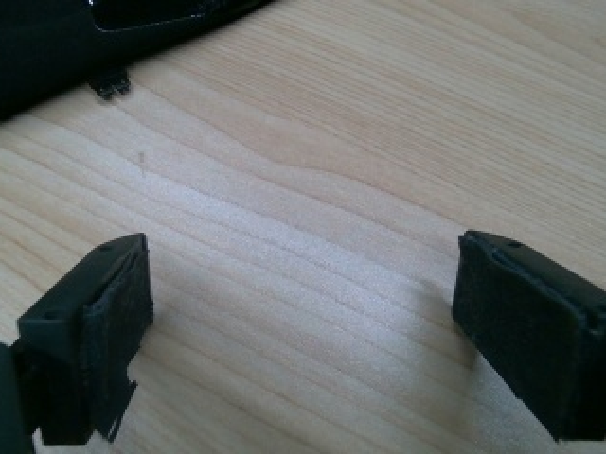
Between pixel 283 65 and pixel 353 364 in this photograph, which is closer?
pixel 353 364

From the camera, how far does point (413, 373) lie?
103 mm

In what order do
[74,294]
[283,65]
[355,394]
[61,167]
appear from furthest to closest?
[283,65], [61,167], [355,394], [74,294]

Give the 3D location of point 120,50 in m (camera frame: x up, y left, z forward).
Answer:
(0.062, 0.064, 0.138)

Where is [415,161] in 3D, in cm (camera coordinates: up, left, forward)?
(2.1, -3.6, 13.5)

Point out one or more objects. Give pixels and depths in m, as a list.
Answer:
- black glove (55,48): 0.128 m

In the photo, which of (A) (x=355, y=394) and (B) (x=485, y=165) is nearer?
(A) (x=355, y=394)

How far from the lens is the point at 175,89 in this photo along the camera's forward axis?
142 millimetres

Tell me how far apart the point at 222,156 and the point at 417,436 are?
0.306 feet

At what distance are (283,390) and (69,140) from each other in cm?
10.2

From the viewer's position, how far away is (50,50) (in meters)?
0.127

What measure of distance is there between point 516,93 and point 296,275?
10.7cm

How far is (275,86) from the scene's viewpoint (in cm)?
14.6

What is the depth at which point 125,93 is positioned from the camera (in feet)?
0.457

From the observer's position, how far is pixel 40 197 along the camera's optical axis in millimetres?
116

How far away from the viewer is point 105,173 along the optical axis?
0.122 m

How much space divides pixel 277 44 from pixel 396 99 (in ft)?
0.166

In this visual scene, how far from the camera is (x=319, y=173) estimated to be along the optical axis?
0.129 metres
